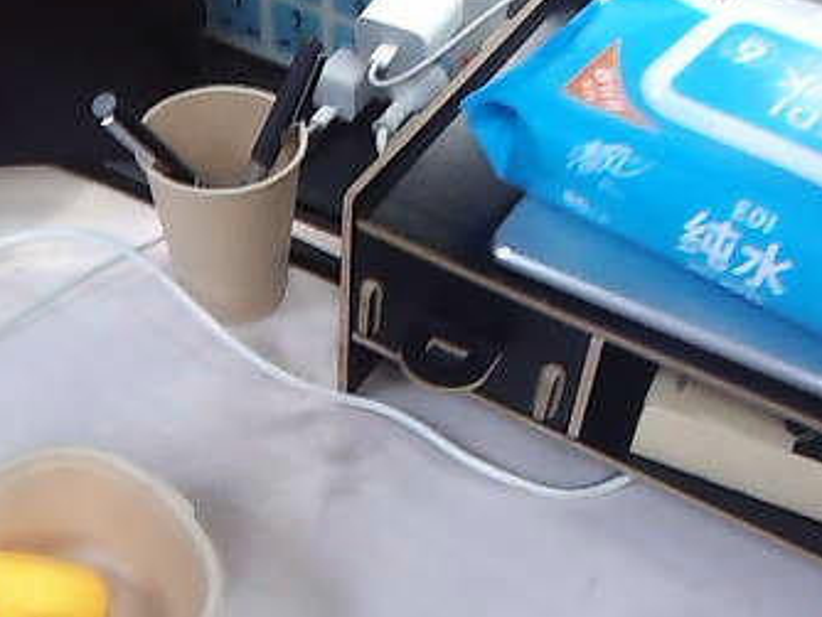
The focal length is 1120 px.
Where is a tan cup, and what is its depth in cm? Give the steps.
Position in the image: (227, 232)
Edges: (222, 88), (239, 321)
Span in pixels = √((239 − 222)² + (321 − 88)²) = 234 px
Actual span ≈ 10.9 cm
Depth = focal length × actual span / span in pixels = 1120 × 10.9 / 234 = 52.2 cm
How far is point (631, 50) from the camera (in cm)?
41.5
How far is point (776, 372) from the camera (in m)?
0.380
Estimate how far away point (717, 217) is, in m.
0.374
